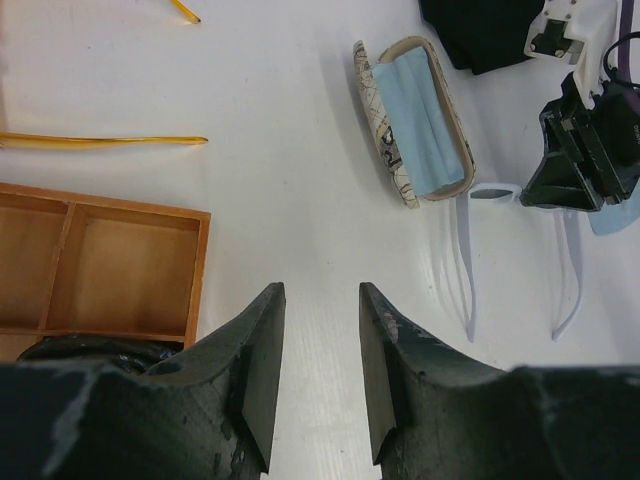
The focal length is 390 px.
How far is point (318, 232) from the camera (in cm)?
34.9
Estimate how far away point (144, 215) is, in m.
0.270
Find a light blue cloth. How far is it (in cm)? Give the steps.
Pixel: (432, 162)
Edges: (397, 58), (441, 187)
Size in the image = √((441 − 397)² + (187 − 58)²) = 136 px
Actual size ≈ 13.4 cm
Depth = focal length × actual size ÷ size in the image = 390 × 13.4 ÷ 136 = 38.4 cm
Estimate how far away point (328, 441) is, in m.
0.322
